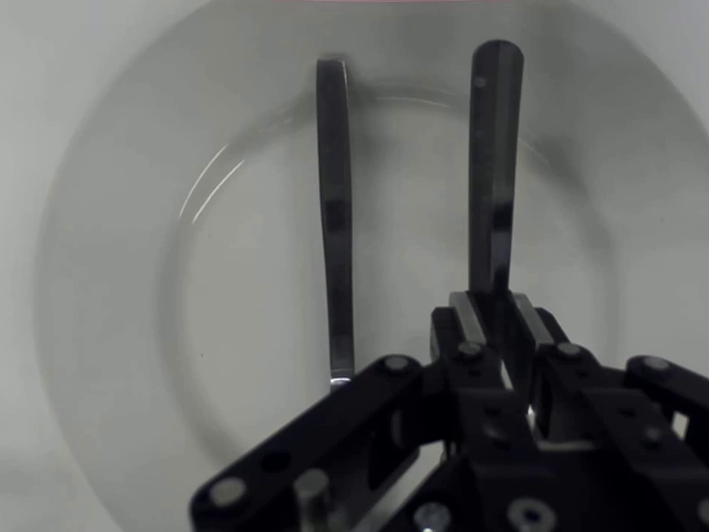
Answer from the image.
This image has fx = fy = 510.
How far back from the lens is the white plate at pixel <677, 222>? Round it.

The depth is 17 cm.

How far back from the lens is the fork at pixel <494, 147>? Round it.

The depth is 15 cm.

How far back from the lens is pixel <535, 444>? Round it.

The depth is 8 cm.

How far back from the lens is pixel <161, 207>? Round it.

The depth is 20 cm.

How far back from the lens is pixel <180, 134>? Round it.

The depth is 19 cm.

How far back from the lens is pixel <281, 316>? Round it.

The depth is 21 cm.

